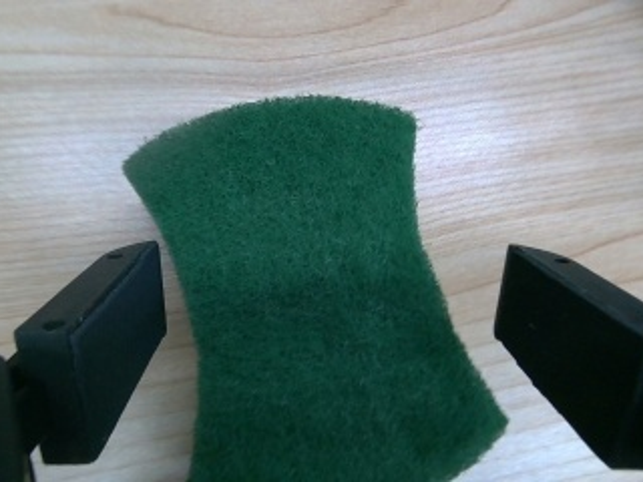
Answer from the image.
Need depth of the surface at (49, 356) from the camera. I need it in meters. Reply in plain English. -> Somewhere near 0.061 meters.
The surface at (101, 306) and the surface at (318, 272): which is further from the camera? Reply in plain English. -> The surface at (318, 272).
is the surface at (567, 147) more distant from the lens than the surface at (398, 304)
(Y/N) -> Y
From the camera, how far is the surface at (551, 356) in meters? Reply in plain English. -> The surface at (551, 356) sits about 0.085 meters away.
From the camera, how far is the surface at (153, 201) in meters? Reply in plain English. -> Around 0.101 meters.
